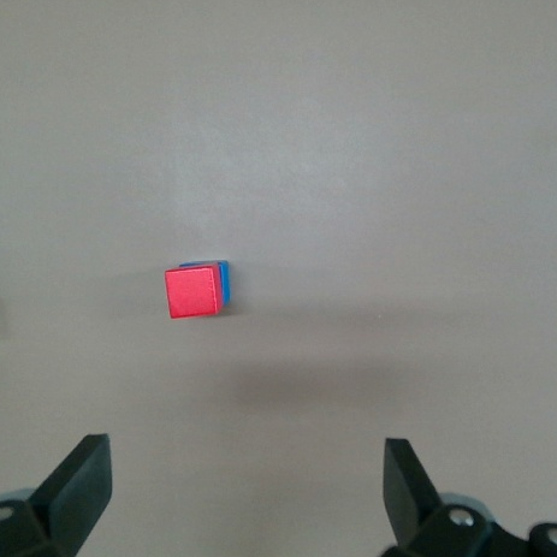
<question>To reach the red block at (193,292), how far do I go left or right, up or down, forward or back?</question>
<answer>7.6 cm to the left, 1.0 cm up and 30.8 cm forward</answer>
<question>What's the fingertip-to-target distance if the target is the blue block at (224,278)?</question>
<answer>Approximately 37.1 cm</answer>
